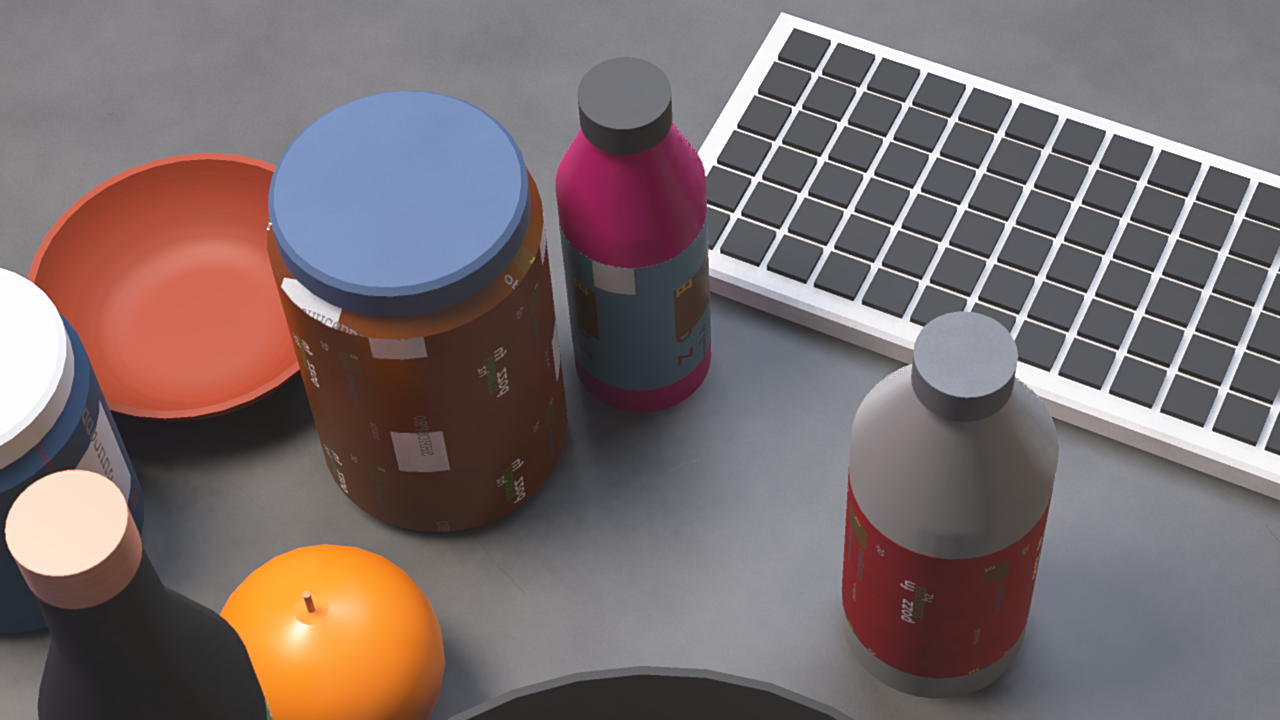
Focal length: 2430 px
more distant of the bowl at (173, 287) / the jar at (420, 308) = The bowl.
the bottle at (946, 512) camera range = 722mm.
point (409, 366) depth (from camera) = 768mm.
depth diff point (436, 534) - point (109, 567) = 263mm.
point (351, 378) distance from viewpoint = 781mm.
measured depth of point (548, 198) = 942mm.
